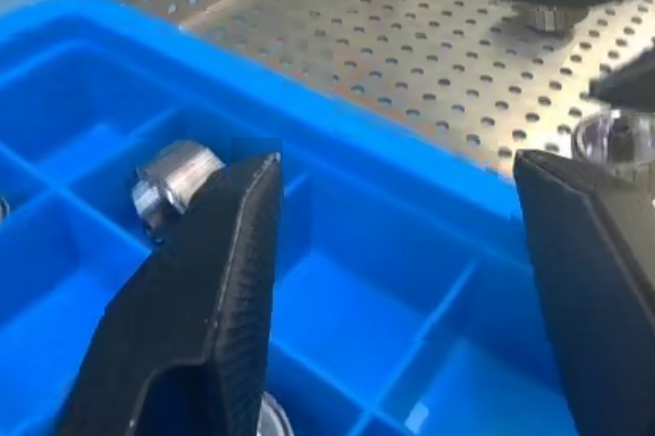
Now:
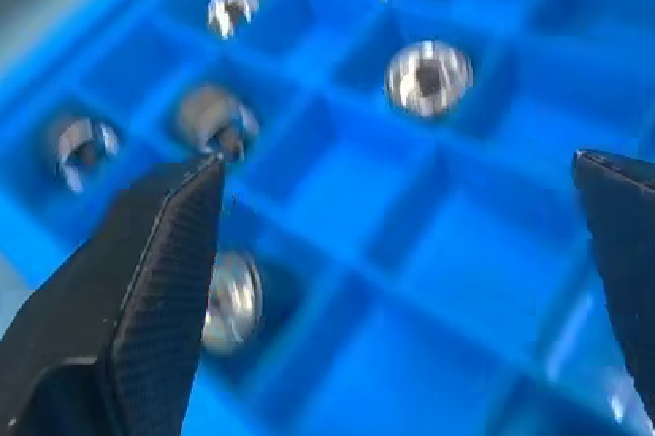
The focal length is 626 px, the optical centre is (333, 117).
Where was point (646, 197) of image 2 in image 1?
on the gripper
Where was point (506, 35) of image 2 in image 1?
[362, 404]
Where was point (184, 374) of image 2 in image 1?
on the gripper
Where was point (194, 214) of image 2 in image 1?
on the gripper
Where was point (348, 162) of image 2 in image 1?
out of view
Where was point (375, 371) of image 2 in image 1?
out of view
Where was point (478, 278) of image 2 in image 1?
out of view
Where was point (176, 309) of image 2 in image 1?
on the gripper
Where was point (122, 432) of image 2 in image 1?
on the gripper
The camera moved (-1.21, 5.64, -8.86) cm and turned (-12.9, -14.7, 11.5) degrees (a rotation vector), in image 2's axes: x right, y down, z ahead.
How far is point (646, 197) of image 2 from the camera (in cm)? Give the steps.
Match in image 1: it moves with the camera, so can't triangulate
Depth ≈ 8.2 cm
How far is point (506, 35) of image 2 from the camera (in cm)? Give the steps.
Match in image 1: (362, 404)
Lens distortion: small
With the camera's turn undone = (362, 404) rotated by (12.9, 14.7, -11.5) degrees = (563, 231)
Shift in y = 231 − 35 = 196 px
Pixels from centre = 231 − 117 = 114 px
Depth = (focal length × move down − pixels from centre × move ahead) / shift = (626 × 5.64 − 114 × (-8.86)) / 196 = (3530.64 − (-1010.04)) / 196 = 4540.68 / 196 = 23.2 cm
